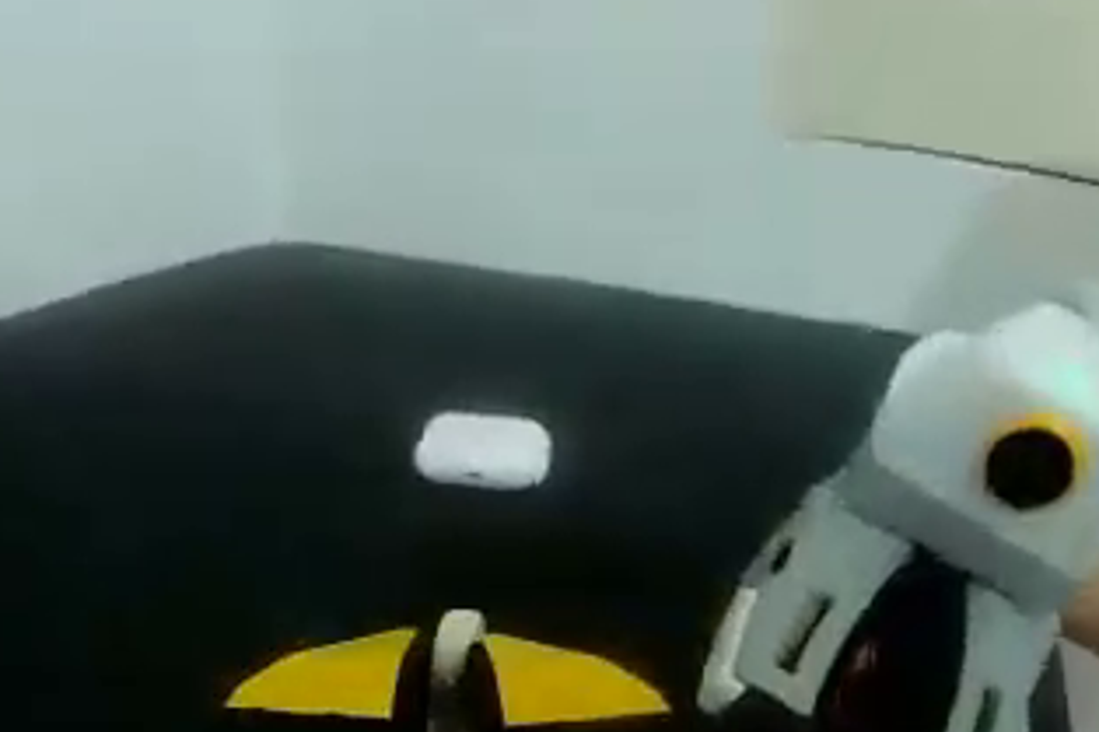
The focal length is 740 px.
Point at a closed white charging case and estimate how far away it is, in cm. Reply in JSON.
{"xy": [484, 453], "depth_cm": 32.6}
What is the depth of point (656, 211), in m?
0.621
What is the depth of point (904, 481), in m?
0.157
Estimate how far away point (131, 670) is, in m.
0.200
